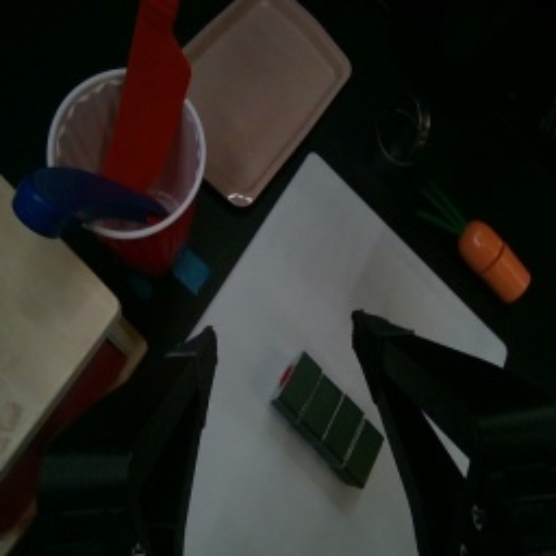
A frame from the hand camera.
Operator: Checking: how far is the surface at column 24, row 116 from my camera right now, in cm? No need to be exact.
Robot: about 32 cm
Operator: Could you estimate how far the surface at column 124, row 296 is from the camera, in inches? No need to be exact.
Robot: about 12 in
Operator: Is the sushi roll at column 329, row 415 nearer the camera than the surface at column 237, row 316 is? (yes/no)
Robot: yes
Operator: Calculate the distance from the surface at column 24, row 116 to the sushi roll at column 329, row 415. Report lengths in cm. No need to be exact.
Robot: about 35 cm
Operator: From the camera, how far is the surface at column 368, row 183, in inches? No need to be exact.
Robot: about 15 in
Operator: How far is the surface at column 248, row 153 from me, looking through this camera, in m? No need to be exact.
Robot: about 0.36 m
